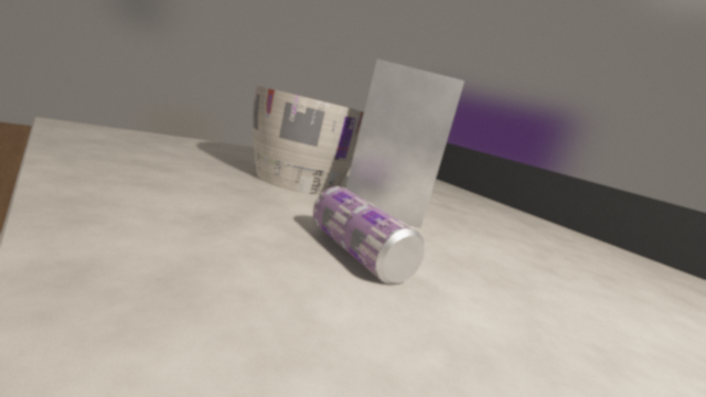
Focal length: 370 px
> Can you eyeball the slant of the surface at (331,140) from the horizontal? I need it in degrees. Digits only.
82
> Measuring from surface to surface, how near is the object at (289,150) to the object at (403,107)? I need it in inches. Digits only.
0.2
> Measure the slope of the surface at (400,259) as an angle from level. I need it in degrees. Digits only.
90
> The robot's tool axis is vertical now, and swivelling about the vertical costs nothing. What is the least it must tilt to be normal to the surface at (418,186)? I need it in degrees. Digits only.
90
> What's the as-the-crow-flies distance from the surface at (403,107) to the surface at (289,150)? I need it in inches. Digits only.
6.8
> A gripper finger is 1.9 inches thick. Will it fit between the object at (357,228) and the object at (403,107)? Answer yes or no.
Yes.
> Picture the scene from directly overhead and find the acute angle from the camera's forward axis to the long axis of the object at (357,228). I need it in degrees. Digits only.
35
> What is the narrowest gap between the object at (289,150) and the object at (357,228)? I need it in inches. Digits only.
5.2
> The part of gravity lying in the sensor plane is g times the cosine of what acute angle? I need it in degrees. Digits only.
13
